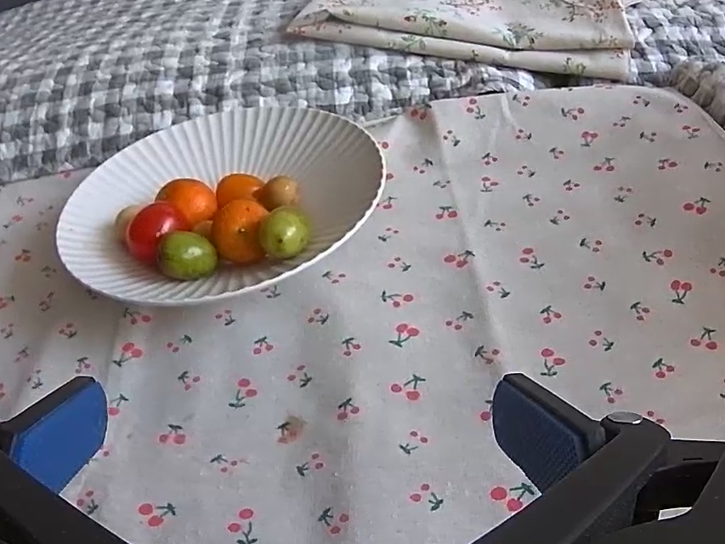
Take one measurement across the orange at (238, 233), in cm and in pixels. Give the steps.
Real span ~ 3.7 cm
Opposite edges: (236, 262), (241, 199)
Apparent span = sqrt((241 - 236)**2 + (262 - 199)**2) = 63 px
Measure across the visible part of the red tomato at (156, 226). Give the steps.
Real span ~ 3.9 cm
Opposite edges: (131, 253), (176, 207)
Apparent span = sqrt((176 - 131)**2 + (253 - 207)**2) = 64 px
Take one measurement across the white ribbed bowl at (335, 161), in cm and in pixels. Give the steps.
Real span ~ 21.1 cm
Opposite edges: (61, 258), (381, 152)
Apparent span = sqrt((381 - 61)**2 + (258 - 152)**2) = 337 px
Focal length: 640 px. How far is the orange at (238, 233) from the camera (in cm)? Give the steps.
Distance = focal length * real span / apparent span = 640 * 3.7 / 63 = 37.6 cm
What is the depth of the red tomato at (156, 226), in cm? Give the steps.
Distance = focal length * real span / apparent span = 640 * 3.9 / 64 = 39.0 cm
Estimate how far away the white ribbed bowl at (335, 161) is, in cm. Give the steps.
Distance = focal length * real span / apparent span = 640 * 21.1 / 337 = 40.1 cm
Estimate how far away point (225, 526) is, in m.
0.248
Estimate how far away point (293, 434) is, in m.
0.286
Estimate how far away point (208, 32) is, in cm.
60.9
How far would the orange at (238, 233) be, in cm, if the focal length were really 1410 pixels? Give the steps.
Distance = focal length * real span / apparent span = 1410 * 3.7 / 63 = 82.8 cm
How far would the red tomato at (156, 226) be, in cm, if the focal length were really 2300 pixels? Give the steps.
Distance = focal length * real span / apparent span = 2300 * 3.9 / 64 = 140.2 cm
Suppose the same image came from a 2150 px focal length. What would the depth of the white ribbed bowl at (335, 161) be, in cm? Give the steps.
Distance = focal length * real span / apparent span = 2150 * 21.1 / 337 = 134.6 cm
